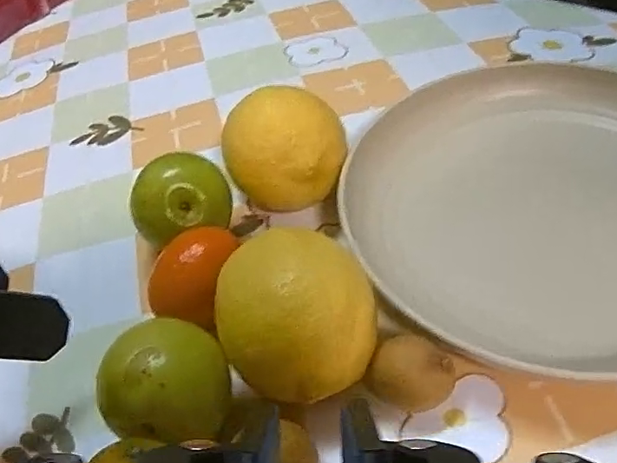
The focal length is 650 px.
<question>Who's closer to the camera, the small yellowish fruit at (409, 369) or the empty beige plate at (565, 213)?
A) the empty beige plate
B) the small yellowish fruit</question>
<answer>B</answer>
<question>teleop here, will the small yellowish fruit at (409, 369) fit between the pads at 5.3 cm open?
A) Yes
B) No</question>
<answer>A</answer>
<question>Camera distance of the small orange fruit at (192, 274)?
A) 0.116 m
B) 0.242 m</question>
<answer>B</answer>
